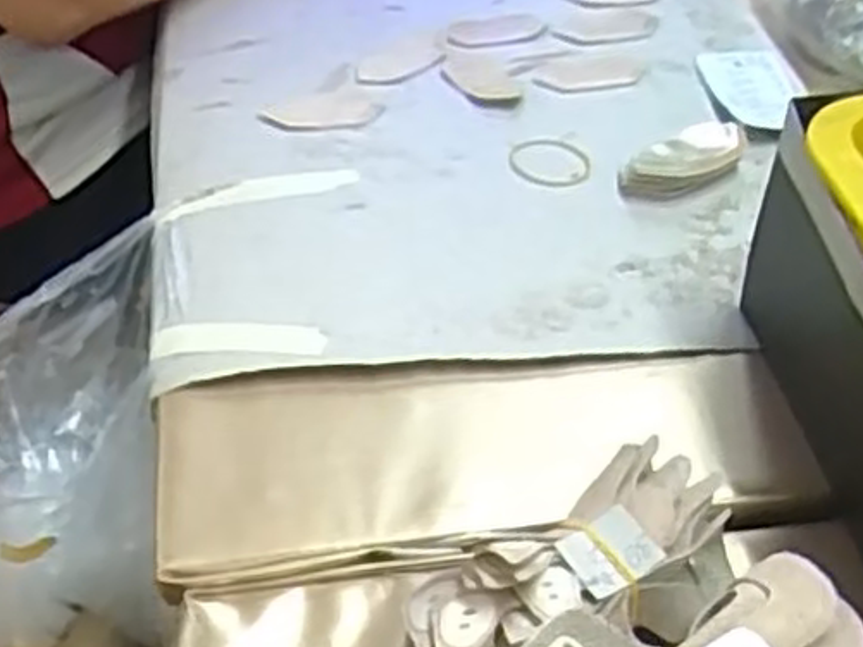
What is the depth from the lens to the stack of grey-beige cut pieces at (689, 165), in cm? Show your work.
Opposite edges: (620, 192), (744, 133)
True size parallel to the image plane ≈ 7.6 cm
Size in the image = √((744 - 620)² + (192 - 133)²) = 137 px
Focal length ≈ 1150 px
Distance from the camera = focal length × true size / size in the image = 1150 × 7.6 / 137 = 63.8 cm
